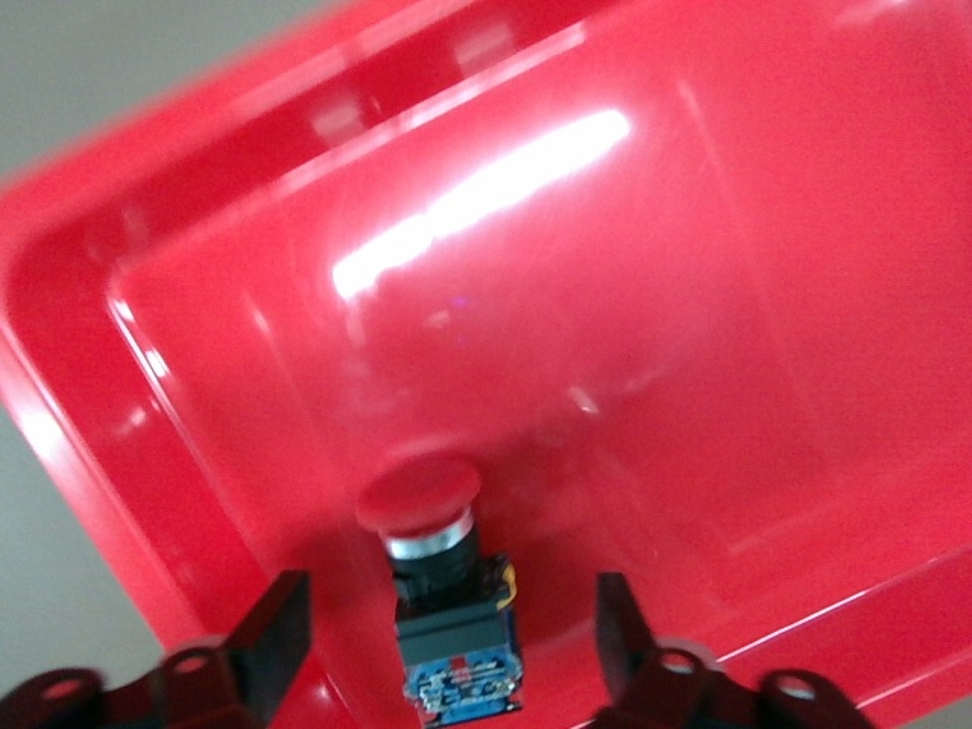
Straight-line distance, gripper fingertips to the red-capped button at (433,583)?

About 0.7 cm.

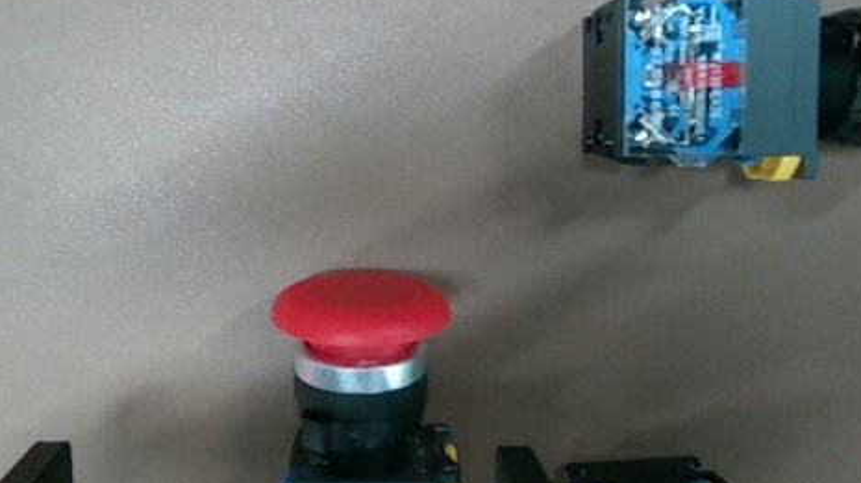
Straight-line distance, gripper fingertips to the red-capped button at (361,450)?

About 2.4 cm.

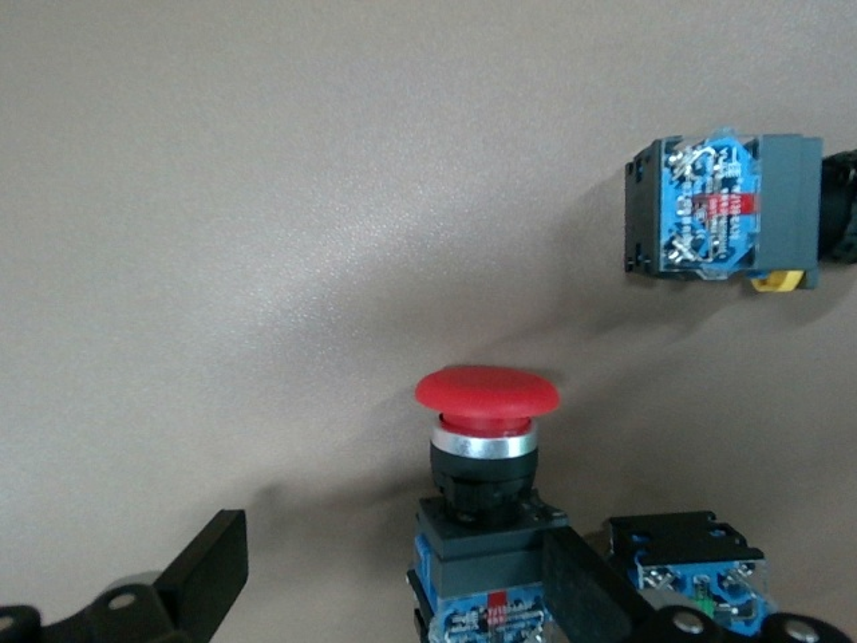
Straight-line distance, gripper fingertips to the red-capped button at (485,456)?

About 4.9 cm.

